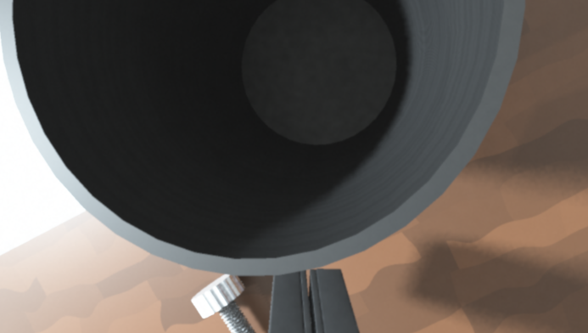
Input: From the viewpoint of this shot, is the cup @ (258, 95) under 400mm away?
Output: Yes
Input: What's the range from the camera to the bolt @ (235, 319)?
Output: 185mm
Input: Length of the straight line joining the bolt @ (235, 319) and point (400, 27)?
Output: 120mm
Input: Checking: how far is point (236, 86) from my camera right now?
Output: 177mm
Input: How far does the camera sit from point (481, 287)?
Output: 180mm
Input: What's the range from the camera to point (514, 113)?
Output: 171mm
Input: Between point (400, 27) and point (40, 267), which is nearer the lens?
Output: Point (400, 27)
